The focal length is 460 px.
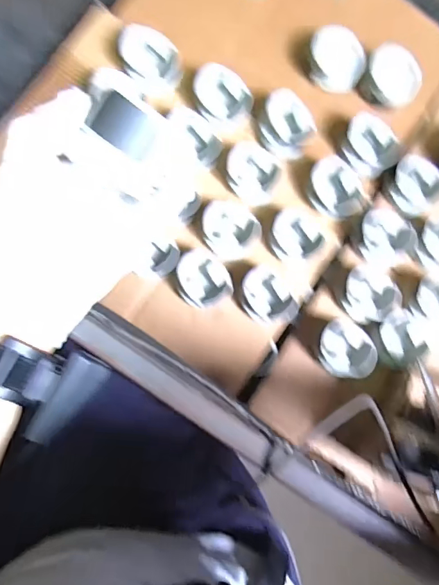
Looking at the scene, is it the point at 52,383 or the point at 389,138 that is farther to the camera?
the point at 389,138

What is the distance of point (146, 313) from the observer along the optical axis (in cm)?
68.2

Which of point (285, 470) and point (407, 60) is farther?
point (407, 60)

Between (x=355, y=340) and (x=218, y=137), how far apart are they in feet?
1.191

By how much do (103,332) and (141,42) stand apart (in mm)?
519

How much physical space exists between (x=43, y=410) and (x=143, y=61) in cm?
54.8

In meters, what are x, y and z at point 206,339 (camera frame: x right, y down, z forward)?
(-0.019, 0.070, 0.693)

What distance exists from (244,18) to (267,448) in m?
0.682

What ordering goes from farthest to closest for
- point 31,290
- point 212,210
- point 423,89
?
point 423,89 → point 212,210 → point 31,290

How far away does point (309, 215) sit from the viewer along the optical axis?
0.695 metres

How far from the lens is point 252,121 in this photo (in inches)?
27.50

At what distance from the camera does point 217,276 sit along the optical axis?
0.662 meters

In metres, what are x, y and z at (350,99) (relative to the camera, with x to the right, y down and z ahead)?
(0.207, -0.306, 0.724)

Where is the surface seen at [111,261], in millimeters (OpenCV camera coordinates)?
(-80, -23, 342)

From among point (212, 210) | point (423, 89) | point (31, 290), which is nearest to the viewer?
point (31, 290)

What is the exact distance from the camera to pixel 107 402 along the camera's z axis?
15.93 inches

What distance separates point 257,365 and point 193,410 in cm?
36.9

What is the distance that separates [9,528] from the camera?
389 mm

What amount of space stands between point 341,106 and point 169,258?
371mm

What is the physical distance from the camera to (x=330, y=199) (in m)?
0.687

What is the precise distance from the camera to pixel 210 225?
2.227ft

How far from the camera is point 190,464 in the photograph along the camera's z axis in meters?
0.400

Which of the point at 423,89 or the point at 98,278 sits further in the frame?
the point at 423,89
